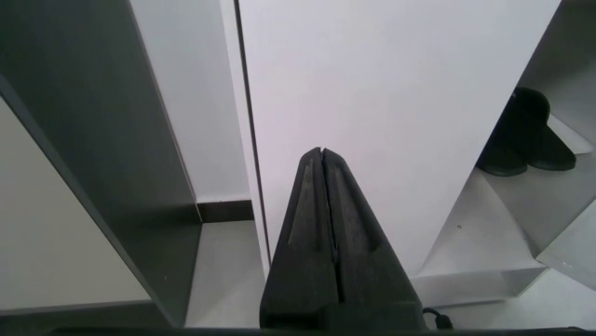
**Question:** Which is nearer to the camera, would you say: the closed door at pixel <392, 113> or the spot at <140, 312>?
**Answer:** closed door at pixel <392, 113>

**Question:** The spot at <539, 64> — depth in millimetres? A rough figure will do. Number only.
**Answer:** 523

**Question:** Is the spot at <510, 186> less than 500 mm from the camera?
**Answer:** no

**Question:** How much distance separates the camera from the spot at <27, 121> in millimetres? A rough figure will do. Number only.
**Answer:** 261

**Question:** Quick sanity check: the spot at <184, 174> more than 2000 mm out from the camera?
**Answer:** no

